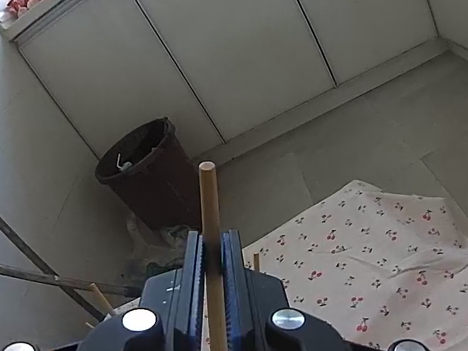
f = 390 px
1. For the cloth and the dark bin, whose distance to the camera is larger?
the dark bin
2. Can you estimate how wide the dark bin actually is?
approx. 21.6 cm
